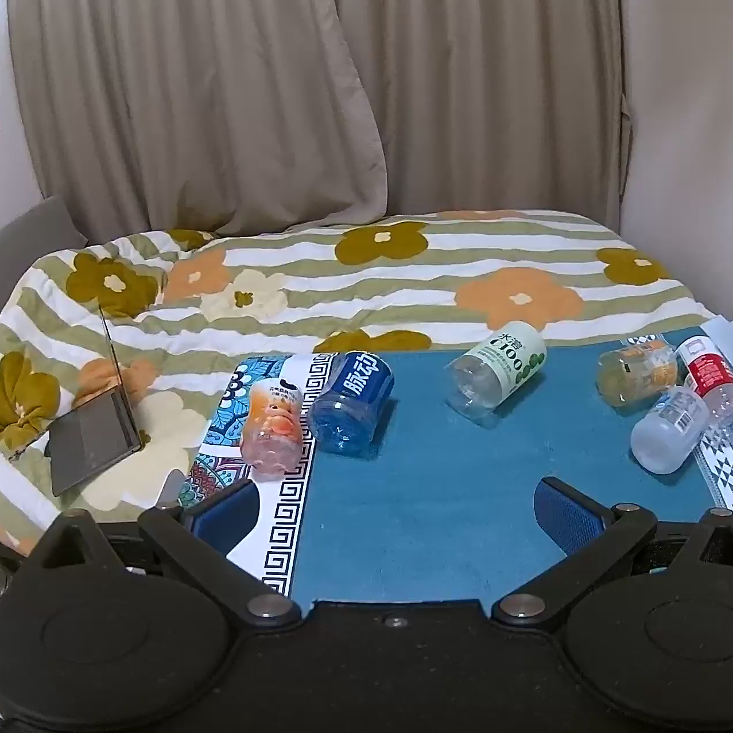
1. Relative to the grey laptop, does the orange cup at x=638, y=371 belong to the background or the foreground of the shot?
The foreground.
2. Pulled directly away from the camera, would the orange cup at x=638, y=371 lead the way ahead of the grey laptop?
No.
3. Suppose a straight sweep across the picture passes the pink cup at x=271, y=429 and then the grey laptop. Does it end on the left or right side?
Left.
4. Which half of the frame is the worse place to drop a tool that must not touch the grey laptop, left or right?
Left.
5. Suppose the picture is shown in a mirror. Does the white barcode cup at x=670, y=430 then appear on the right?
No.
